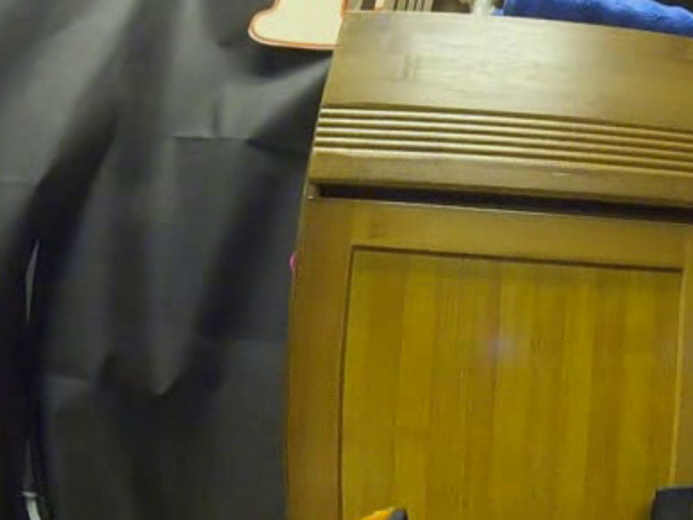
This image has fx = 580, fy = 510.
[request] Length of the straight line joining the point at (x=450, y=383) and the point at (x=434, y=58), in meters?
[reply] 0.23m
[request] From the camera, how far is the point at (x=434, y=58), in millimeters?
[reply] 353mm
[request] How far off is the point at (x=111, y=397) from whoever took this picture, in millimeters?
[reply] 665mm
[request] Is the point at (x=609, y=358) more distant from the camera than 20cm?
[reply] Yes
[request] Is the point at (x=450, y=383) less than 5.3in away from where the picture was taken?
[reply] No
